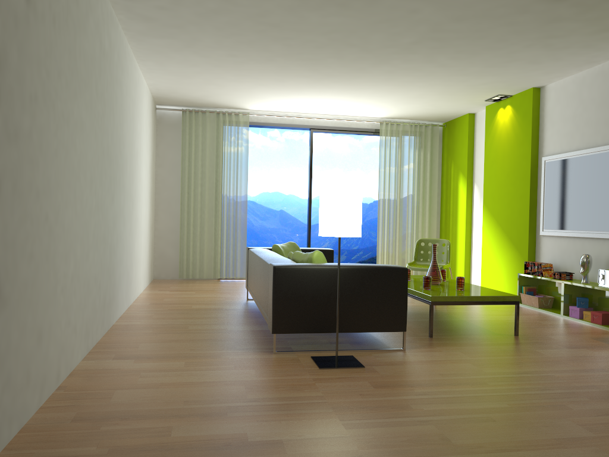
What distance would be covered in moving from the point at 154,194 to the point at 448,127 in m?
4.82

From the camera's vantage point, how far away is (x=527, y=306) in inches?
241

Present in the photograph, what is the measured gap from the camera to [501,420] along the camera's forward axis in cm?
255

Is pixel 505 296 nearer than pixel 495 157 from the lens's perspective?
Yes

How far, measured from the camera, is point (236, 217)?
814 centimetres

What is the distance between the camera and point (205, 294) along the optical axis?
660cm

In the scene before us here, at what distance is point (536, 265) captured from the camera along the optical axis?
6.06 metres

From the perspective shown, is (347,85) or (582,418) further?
(347,85)

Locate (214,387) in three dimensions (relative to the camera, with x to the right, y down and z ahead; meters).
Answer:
(-0.51, 0.89, 2.96)

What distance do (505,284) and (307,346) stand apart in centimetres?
392

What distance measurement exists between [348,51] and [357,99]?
6.79 feet

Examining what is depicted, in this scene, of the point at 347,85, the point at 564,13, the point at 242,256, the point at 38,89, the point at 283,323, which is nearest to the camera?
the point at 38,89

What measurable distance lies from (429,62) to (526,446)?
4.23m

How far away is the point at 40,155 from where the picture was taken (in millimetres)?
2511

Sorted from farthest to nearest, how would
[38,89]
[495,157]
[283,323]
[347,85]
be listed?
[495,157] → [347,85] → [283,323] → [38,89]

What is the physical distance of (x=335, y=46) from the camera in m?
5.08

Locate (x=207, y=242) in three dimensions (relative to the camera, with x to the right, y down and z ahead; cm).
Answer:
(-149, 21, 806)

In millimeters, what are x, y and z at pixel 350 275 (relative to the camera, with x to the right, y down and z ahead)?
(333, 337, 3807)

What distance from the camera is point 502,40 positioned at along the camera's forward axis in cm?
481

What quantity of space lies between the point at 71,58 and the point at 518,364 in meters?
3.44

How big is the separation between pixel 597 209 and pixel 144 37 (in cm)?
481

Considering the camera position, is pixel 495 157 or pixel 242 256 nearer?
pixel 495 157

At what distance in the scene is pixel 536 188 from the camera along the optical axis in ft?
21.2
